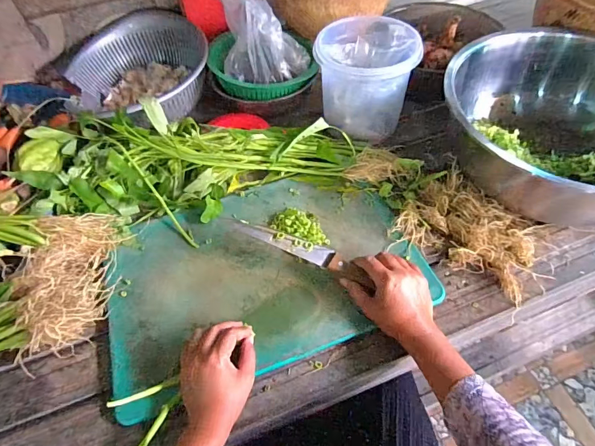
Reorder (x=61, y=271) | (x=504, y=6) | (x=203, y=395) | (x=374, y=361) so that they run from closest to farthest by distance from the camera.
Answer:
(x=203, y=395) < (x=374, y=361) < (x=61, y=271) < (x=504, y=6)

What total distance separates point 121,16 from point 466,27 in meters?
0.76

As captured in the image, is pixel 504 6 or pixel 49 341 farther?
pixel 504 6

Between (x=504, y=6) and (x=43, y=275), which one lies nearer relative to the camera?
(x=43, y=275)

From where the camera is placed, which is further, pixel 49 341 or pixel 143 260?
pixel 143 260

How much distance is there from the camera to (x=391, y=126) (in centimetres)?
73.5

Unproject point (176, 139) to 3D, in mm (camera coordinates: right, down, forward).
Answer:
(-207, -142, 652)

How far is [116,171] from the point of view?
2.092 feet

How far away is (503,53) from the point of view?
0.63 meters

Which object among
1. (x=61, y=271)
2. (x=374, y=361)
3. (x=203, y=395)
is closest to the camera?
(x=203, y=395)

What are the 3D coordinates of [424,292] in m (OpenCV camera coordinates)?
(0.164, 0.090, 0.492)

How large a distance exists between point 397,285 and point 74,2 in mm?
843

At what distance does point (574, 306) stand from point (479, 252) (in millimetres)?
895

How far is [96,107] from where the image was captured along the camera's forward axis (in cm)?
77.7

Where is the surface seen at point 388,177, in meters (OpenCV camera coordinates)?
(0.157, -0.079, 0.655)

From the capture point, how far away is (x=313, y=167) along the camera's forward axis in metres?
0.67

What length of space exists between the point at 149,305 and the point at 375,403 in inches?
14.23

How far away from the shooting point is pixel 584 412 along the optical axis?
1.24 metres

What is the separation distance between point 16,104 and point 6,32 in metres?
0.15

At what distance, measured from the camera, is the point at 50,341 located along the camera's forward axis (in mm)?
454

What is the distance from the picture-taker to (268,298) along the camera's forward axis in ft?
1.75

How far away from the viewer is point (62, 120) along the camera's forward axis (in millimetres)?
764

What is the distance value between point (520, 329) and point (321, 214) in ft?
2.91
